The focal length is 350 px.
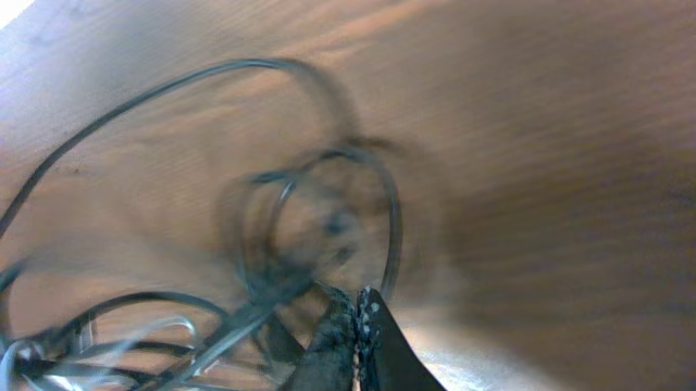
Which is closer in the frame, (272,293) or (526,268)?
(526,268)

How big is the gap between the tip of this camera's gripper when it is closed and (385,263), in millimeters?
79

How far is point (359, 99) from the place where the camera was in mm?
203

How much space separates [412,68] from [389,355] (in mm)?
165

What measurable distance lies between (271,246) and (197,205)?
71 mm

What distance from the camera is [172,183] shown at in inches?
10.09

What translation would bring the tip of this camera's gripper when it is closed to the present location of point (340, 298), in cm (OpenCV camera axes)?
(-0.2, 1.7, 8.2)

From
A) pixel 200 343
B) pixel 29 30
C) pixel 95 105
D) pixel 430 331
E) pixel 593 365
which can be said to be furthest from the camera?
pixel 29 30

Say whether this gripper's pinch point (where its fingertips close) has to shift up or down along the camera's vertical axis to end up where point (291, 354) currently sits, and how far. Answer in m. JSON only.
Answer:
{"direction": "down", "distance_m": 0.047}

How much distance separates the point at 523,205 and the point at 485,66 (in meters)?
0.072

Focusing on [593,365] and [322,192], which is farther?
[322,192]

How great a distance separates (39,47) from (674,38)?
1.994 ft

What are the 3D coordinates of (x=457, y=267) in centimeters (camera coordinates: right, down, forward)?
(5.0, 3.3, 15.7)

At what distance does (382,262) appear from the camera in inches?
6.79

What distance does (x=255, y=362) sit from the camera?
0.188 m

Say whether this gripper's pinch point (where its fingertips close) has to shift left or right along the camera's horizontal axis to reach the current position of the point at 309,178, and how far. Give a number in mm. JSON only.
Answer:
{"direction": "left", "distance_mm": 20}

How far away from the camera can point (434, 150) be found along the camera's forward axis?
0.175 meters

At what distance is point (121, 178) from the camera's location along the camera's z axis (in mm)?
286

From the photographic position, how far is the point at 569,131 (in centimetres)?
15.0

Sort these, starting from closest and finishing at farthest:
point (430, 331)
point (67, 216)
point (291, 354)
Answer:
point (430, 331) < point (291, 354) < point (67, 216)

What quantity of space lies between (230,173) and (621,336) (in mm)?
216

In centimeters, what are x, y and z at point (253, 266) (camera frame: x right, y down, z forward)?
(-5.3, 4.2, 20.5)

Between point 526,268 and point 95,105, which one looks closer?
point 526,268

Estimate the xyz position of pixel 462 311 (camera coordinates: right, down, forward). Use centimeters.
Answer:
(5.1, 5.0, 15.1)

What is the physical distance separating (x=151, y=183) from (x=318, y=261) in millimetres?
160

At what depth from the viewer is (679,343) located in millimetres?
119

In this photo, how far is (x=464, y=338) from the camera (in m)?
0.148
